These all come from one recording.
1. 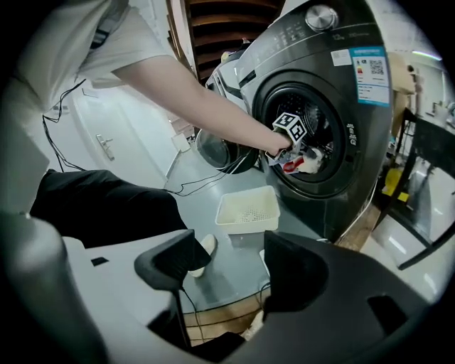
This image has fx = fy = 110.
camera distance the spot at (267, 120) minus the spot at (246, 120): 167 millimetres
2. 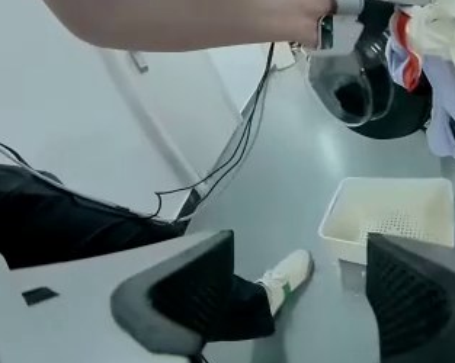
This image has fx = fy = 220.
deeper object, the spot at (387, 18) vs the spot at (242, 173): the spot at (242, 173)
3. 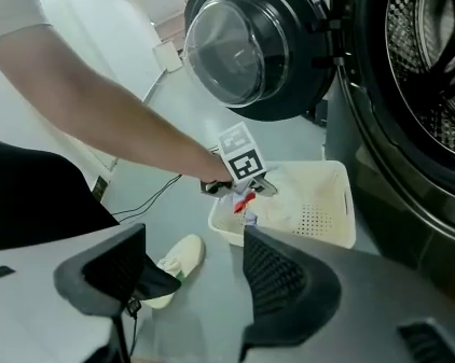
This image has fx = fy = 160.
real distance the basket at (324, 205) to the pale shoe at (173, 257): 488 millimetres
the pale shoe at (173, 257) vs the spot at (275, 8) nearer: the spot at (275, 8)
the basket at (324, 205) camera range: 494 millimetres
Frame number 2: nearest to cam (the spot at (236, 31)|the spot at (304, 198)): the spot at (236, 31)
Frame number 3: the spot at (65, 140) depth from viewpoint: 623 millimetres
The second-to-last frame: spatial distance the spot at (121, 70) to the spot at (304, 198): 1054 millimetres
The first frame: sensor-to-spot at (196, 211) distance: 955 millimetres
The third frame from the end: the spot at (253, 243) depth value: 560 millimetres
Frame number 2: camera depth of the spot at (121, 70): 1001 millimetres
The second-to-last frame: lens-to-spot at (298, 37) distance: 208 millimetres
